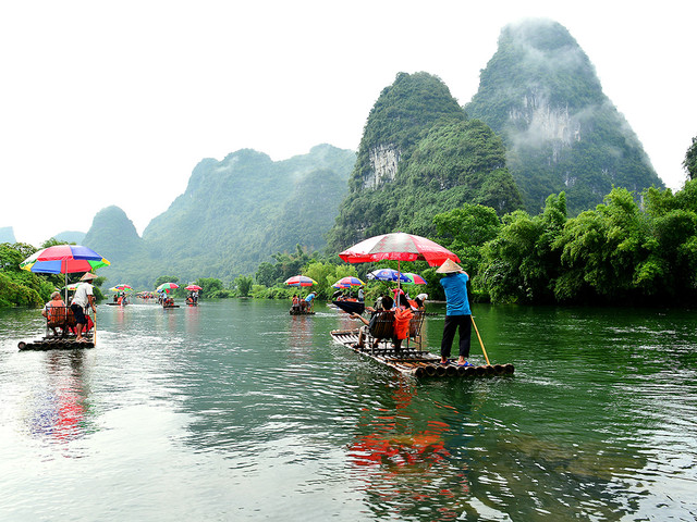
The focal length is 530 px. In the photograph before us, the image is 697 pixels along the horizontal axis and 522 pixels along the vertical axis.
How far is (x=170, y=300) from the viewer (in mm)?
49500

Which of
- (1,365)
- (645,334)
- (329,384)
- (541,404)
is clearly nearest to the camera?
(541,404)

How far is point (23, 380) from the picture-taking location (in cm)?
1030

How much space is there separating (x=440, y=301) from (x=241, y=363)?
4652cm

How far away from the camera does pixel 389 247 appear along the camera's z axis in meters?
12.1

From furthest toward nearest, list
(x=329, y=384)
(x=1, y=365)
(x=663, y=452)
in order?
(x=1, y=365) → (x=329, y=384) → (x=663, y=452)

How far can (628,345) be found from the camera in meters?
15.5

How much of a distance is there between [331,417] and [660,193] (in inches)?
1481

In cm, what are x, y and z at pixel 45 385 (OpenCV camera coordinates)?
(-554, 228, 973)

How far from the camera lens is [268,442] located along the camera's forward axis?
6262mm

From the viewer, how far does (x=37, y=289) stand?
54.6m

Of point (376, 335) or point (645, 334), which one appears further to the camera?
point (645, 334)

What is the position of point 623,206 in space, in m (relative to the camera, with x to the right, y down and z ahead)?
(19.24, -3.85, 37.25)

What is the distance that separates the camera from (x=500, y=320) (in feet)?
87.8

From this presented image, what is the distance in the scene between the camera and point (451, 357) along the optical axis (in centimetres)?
1285

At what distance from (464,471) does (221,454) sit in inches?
102

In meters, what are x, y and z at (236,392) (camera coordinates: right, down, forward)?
(-1.96, 2.30, 9.34)

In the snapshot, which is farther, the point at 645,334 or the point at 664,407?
the point at 645,334

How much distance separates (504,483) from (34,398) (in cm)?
756

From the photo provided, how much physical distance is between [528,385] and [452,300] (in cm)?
213

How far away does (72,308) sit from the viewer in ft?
48.2

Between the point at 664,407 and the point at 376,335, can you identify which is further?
the point at 376,335

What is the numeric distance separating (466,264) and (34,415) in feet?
168
